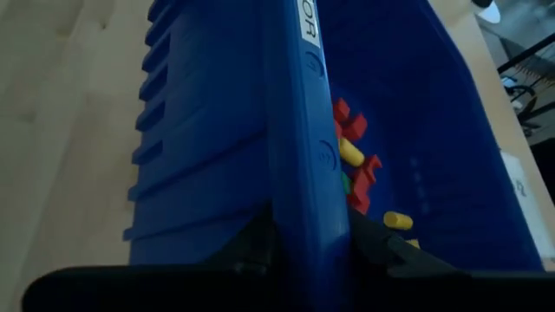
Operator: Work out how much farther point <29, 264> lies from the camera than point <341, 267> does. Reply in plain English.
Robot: Depth difference is 247mm.
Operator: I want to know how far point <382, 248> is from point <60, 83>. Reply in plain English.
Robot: It comes to 507mm.
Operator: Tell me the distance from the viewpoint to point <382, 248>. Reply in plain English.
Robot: It's about 65mm away.
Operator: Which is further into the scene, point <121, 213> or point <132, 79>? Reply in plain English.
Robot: It's point <132, 79>.
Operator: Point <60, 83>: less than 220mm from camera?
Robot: no
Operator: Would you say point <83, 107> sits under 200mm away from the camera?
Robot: no
